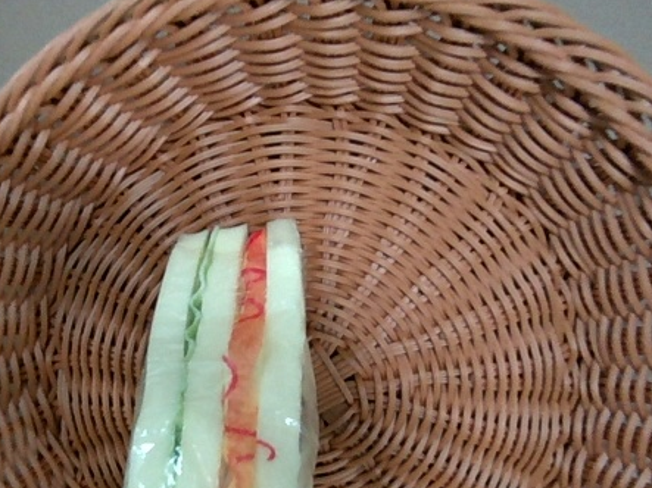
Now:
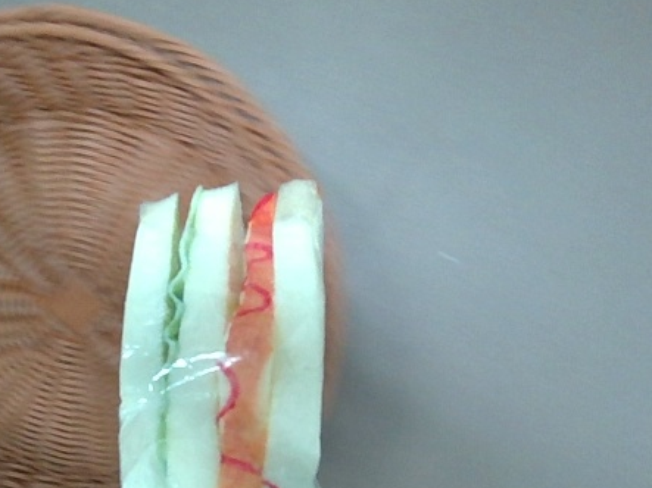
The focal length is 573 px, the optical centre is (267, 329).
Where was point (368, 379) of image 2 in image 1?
out of view
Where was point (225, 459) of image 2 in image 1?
moved
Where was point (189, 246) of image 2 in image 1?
moved
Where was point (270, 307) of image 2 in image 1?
moved
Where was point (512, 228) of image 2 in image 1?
out of view
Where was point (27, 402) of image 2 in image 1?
out of view
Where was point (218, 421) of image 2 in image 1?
moved
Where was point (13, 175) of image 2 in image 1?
[245, 189]
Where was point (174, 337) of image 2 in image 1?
moved
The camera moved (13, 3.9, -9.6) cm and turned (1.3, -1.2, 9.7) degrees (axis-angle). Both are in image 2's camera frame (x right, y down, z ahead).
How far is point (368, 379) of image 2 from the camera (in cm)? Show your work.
Match in image 1: out of view, so can't triangulate
Depth ≈ 33.8 cm
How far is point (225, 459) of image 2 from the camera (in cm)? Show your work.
Match in image 1: it moved, so can't triangulate
Depth ≈ 11.9 cm
